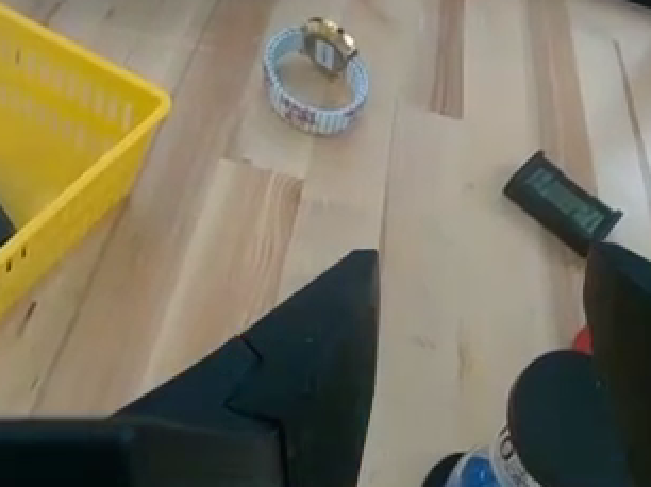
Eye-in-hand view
If the camera focused exactly on the black top cap at (562, 430), would the wristwatch be blurred because it lies behind the focus or in front of the focus?
(a) behind the focus
(b) in front of the focus
a

Were this image turned on its side clockwise, would the black top cap at (562, 430) be shown below or above the wristwatch?
(a) below
(b) above
a

Trimming the image from the bottom edge upward, which of the black top cap at (562, 430) or the wristwatch stays visible longer?
(a) the wristwatch
(b) the black top cap
a

Which would a vertical shutter slit moving right-to-left across the frame expose first, the black top cap at (562, 430) or the wristwatch?
(a) the wristwatch
(b) the black top cap
b

